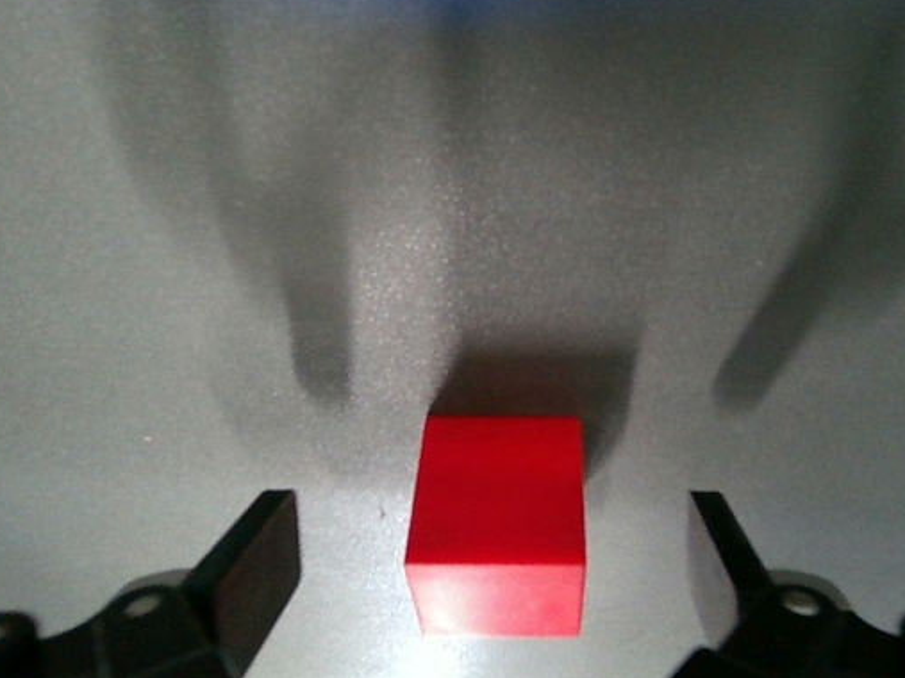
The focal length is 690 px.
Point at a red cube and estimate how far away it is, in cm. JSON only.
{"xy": [500, 523], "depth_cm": 13.3}
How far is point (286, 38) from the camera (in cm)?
9.6
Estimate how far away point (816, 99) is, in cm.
10.0
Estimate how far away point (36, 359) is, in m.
0.143
